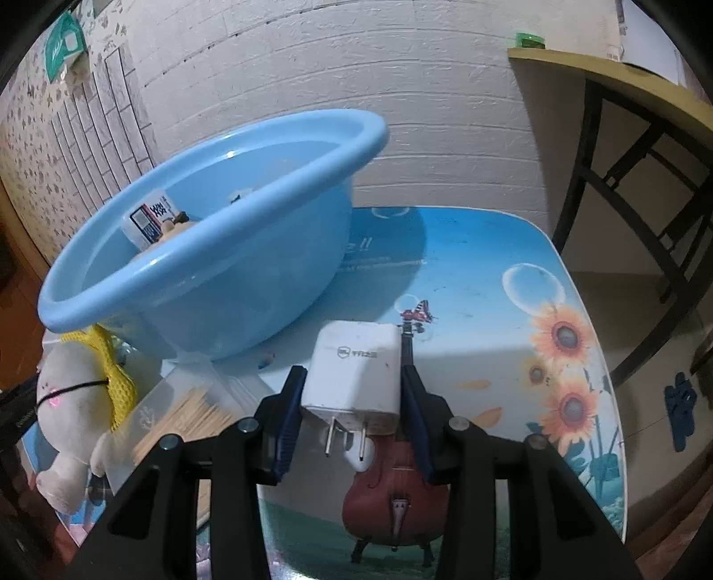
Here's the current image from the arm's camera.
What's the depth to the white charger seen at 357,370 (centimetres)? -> Estimated at 10.5 cm.
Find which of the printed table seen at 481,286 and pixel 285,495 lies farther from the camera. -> The printed table seen at 481,286 is deeper.
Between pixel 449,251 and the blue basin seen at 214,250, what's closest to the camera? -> I'd say the blue basin seen at 214,250.
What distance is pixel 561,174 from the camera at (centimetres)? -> About 49.9 cm.
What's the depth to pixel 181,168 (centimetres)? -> I'd estimate 21.5 cm.
